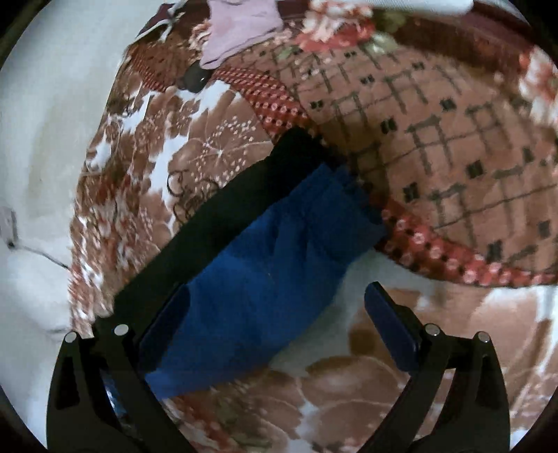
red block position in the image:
No red block visible.
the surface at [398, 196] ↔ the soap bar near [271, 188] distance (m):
Not in the image.
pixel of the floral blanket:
[453, 146]
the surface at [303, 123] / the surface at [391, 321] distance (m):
0.181
